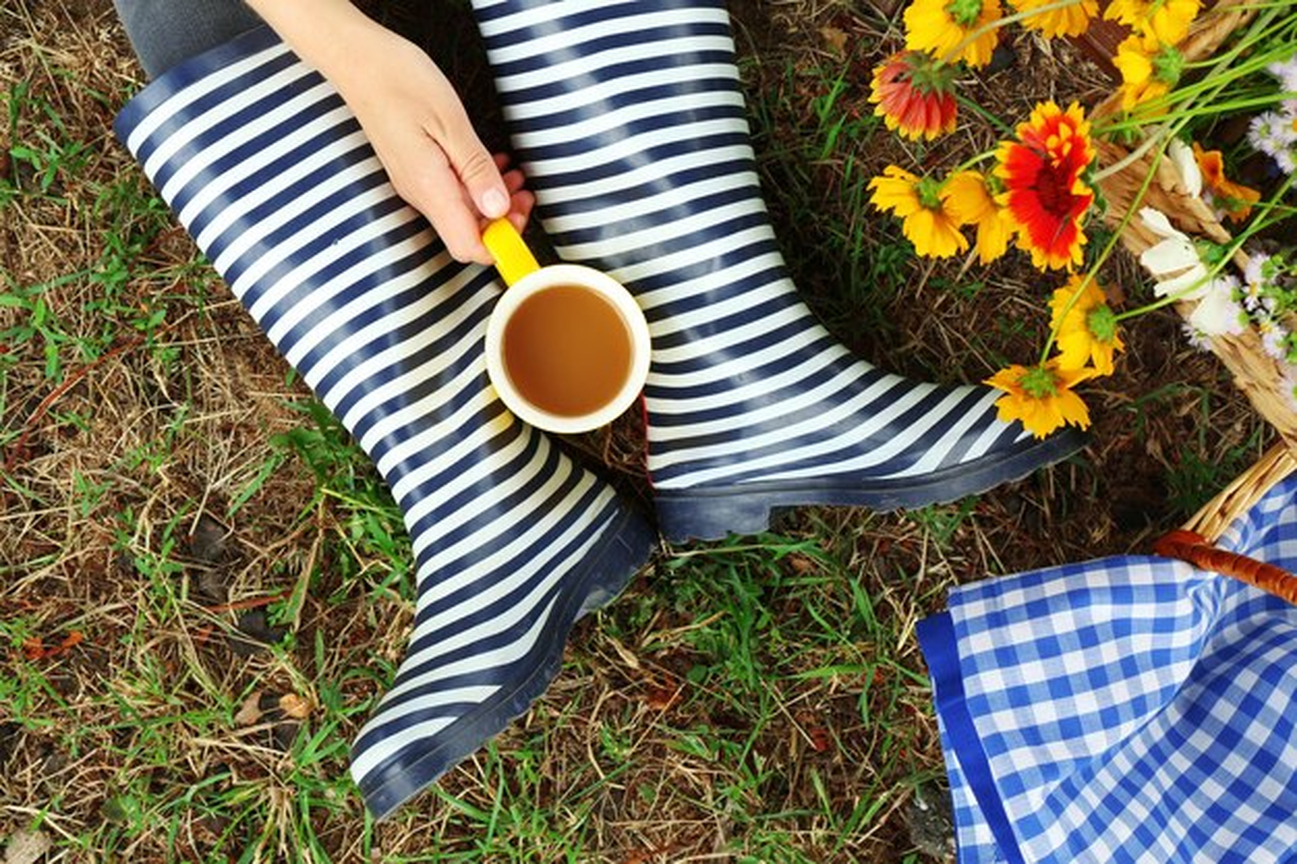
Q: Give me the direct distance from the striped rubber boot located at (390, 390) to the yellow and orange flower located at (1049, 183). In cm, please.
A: 39.6 centimeters.
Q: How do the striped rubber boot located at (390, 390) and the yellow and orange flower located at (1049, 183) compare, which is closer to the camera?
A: The yellow and orange flower.
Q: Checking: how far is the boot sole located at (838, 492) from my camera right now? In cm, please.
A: 109.4 centimeters.
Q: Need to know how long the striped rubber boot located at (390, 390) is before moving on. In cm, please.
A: 40.4 centimeters.
